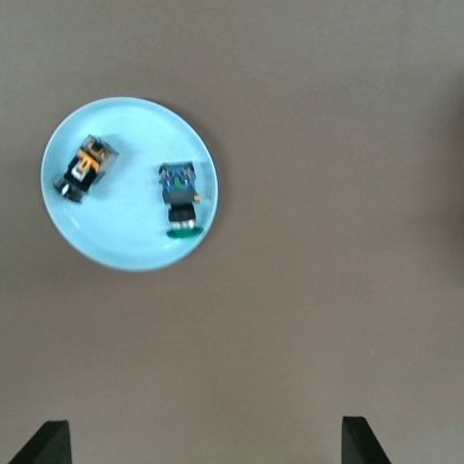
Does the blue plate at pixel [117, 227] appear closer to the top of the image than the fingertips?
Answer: Yes.
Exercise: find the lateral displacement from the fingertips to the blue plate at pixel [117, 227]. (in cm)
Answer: Left 12.6 centimetres.
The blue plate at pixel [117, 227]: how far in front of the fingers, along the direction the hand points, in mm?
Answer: Around 359 millimetres.
